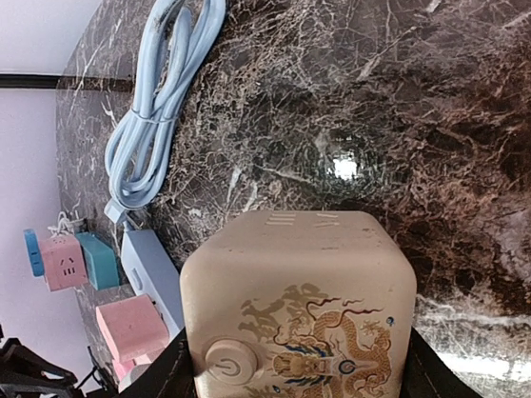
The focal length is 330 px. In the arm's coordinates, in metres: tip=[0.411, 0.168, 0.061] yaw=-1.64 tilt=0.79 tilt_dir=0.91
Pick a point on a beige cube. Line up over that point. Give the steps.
Beige cube: at (300, 305)
Where the gripper would land: (297, 337)
Gap right in the image ≈ 0.016 m
Gap up in the image ≈ 0.023 m
Image right, in the arm's axes = (cos(yaw), sin(yaw)) = (cos(-1.64), sin(-1.64)) = (-0.069, -0.998)
Image up, in the arm's axes = (-sin(yaw), cos(yaw)) = (0.998, -0.069)
Move = gap right × image right + gap up × image up = 0.016 × (-0.069, -0.998) + 0.023 × (0.998, -0.069) = (0.022, -0.018) m
New position = tip + move = (0.411, 0.168) + (0.022, -0.018) = (0.433, 0.150) m
Distance to move = √(0.022² + (-0.018)²) = 0.028 m
Lined up before moving (within 0.02 m)? 0.028 ≥ 0.02, so no
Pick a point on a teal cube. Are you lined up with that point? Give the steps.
Teal cube: at (96, 260)
Where the gripper would land: (297, 337)
Gap right in the image ≈ -0.338 m
Gap up in the image ≈ -0.061 m (as if seen from straight overhead; perspective puts the point's pixel above the landing spot)
Image right, in the arm's axes = (cos(yaw), sin(yaw)) = (cos(-1.64), sin(-1.64)) = (-0.069, -0.998)
Image up, in the arm's axes = (-sin(yaw), cos(yaw)) = (0.998, -0.069)
Move = gap right × image right + gap up × image up = -0.338 × (-0.069, -0.998) + (-0.061) × (0.998, -0.069) = (-0.038, 0.342) m
New position = tip + move = (0.411, 0.168) + (-0.038, 0.342) = (0.373, 0.510) m
Distance to move = √((-0.038)² + 0.342²) = 0.344 m
Lined up (within 0.02 m)? 0.344 ≥ 0.02, so no
